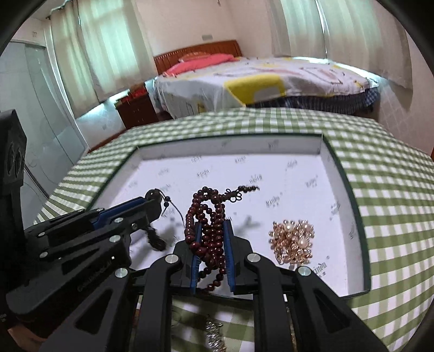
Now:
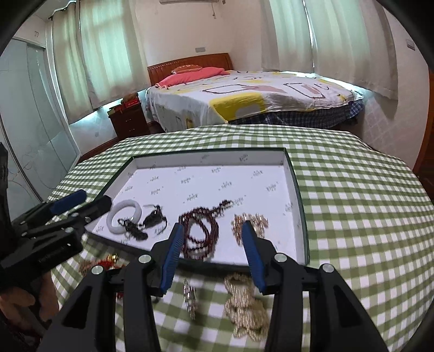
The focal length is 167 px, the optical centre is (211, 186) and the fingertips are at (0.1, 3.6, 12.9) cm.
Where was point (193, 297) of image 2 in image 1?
[219, 334]
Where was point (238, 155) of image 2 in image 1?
[265, 141]
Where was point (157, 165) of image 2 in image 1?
[167, 155]
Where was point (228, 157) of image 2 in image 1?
[254, 145]
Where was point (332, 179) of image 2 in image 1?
[373, 173]
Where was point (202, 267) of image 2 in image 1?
[233, 301]
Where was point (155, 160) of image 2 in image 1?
[165, 149]
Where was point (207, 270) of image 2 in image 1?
[238, 302]
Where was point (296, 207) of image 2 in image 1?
[347, 208]
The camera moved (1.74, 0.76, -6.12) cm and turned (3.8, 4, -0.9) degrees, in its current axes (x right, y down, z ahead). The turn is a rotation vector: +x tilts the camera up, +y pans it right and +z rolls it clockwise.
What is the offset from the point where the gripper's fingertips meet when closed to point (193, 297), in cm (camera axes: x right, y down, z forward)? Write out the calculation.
In image 1: (219, 334)
Lens distortion: too large to triangulate
Estimated depth ≈ 14.5 cm
Right of the camera ≈ -1.9 cm
Down from the camera ≈ 11.6 cm
From the fingertips = (right, down, depth) − fingertips = (-1.9, 11.6, 14.5) − (0.1, 3.6, 12.9) = (-2.0, 8.0, 1.6) cm
Would closing now pinch that exact spot? no
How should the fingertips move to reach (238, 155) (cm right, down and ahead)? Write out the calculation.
In image 1: (265, 141)
Lens distortion: too large to triangulate
Estimated depth ≈ 30.0 cm
Right of the camera ≈ 4.9 cm
Down from the camera ≈ -5.8 cm
From the fingertips = (right, down, depth) − fingertips = (4.9, -5.8, 30.0) − (0.1, 3.6, 12.9) = (4.8, -9.4, 17.1) cm
Would closing now pinch that exact spot? no
